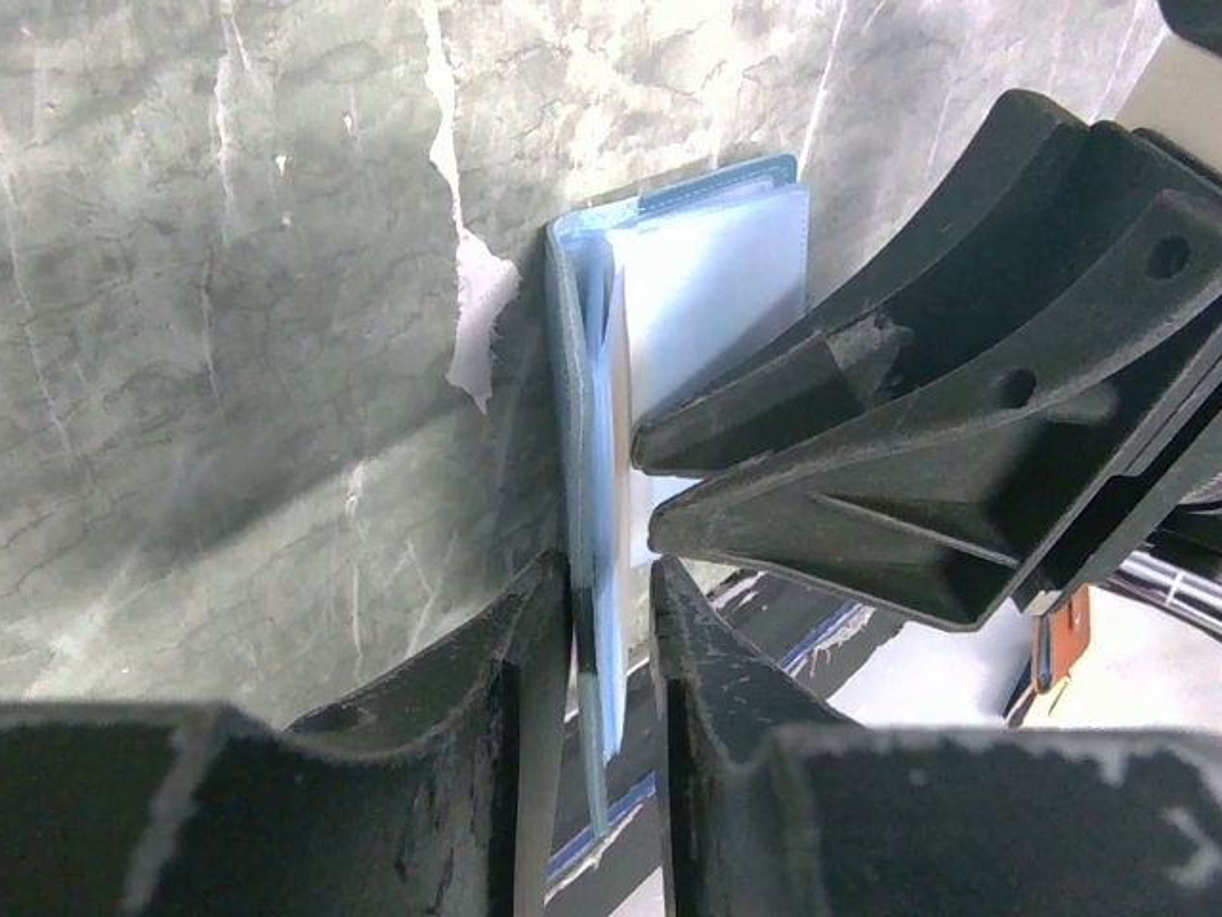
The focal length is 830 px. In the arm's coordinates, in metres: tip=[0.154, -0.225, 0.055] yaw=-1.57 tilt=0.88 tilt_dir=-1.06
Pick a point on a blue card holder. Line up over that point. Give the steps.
Blue card holder: at (676, 262)
Where the gripper would land: (445, 463)
Gap right in the image ≈ 0.062 m
Gap up in the image ≈ 0.034 m
Image right, in the arm's axes = (cos(yaw), sin(yaw)) = (cos(-1.57), sin(-1.57)) = (0.001, -1.000)
Image up, in the arm's axes = (-sin(yaw), cos(yaw)) = (1.000, 0.001)
Move = gap right · image right + gap up · image up = 0.062 · (0.001, -1.000) + 0.034 · (1.000, 0.001) = (0.034, -0.062) m
Goal = tip + move = (0.154, -0.225) + (0.034, -0.062) = (0.188, -0.287) m
Distance to move = √(0.034² + (-0.062)²) = 0.071 m
Lined up to begin with (within 0.02 m)? 0.071 ≥ 0.02, so no
